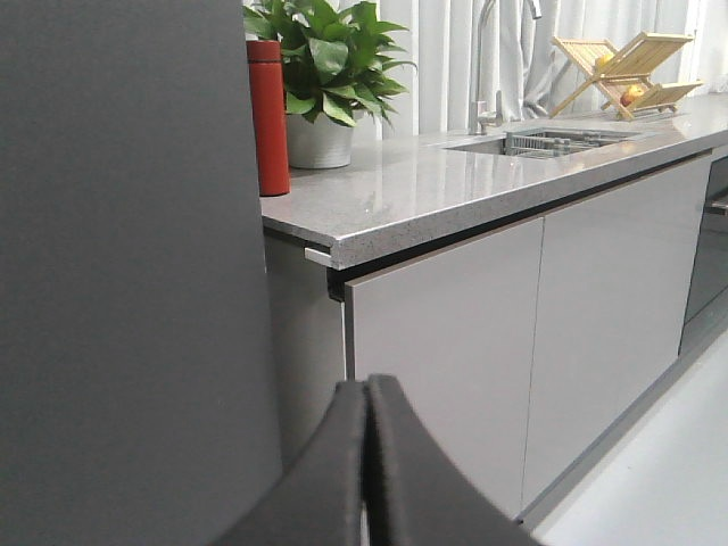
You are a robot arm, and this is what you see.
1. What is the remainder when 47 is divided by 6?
The remainder is 5.
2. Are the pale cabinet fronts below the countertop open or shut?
They are shut.
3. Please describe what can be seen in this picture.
A kitchen counter with pale cabinet fronts holds a potted plant, a red cylinder, a sink with a tap and a wooden rack, with a dark grey panel on the left and a dark gripper at the bottom.
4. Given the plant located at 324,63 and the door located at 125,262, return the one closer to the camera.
Should be the door.
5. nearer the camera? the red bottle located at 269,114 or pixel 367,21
The red bottle located at 269,114 is in front.
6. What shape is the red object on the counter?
It is a tall, upright cylinder.
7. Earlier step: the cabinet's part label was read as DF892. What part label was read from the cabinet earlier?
DF892
